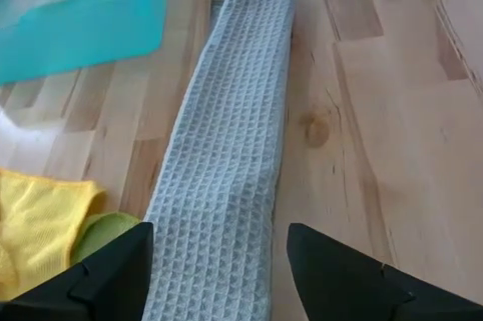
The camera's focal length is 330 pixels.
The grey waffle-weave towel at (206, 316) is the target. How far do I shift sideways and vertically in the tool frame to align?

0.5 cm left, 7.7 cm down.

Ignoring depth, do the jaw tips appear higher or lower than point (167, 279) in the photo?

Higher.

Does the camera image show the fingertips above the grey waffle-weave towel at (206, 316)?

Yes.

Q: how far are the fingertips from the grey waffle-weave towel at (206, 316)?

Approximately 9.1 cm.

